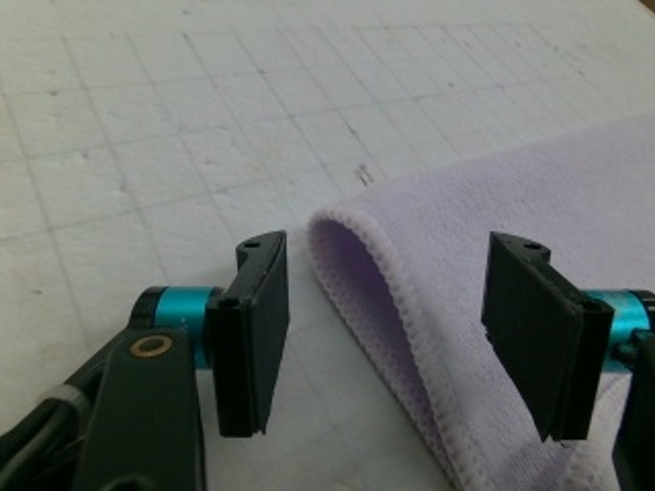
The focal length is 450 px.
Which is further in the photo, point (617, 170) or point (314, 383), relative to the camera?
point (617, 170)

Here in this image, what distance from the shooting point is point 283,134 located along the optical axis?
15.1 cm

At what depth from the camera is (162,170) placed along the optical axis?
128 mm

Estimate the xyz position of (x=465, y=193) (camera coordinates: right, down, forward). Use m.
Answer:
(0.049, -0.019, 0.156)

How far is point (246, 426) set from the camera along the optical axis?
0.231 feet

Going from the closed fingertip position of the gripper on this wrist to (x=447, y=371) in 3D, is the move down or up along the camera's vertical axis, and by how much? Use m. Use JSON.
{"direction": "down", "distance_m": 0.020}

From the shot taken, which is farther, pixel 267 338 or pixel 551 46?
pixel 551 46

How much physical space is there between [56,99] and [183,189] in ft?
0.15

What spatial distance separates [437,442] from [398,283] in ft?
0.11

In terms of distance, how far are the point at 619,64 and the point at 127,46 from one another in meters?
0.30

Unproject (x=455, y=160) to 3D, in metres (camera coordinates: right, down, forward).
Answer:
(0.050, -0.033, 0.172)

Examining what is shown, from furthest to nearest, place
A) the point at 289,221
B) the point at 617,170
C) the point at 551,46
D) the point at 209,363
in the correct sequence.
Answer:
the point at 551,46, the point at 617,170, the point at 289,221, the point at 209,363

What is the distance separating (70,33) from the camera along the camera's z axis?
0.482 ft

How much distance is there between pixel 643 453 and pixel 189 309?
2.83 inches

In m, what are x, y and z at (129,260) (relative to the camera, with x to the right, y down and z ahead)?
(-0.048, 0.004, 0.110)

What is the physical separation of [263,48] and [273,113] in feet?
0.12

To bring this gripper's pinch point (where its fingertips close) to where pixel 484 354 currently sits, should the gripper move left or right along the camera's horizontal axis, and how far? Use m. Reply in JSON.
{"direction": "right", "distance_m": 0.023}

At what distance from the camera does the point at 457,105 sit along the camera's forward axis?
0.19 metres

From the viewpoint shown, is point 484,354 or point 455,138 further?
point 455,138

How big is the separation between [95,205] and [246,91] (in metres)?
0.07

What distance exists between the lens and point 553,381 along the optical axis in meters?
0.07

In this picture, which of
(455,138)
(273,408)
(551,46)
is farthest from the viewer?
(551,46)

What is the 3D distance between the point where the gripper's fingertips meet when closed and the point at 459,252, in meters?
0.03

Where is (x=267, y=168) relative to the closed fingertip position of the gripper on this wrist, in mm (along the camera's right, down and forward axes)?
(-33, -31, 27)

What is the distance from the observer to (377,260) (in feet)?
0.32

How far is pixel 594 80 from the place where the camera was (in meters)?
0.26

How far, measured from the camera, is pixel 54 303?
0.326ft
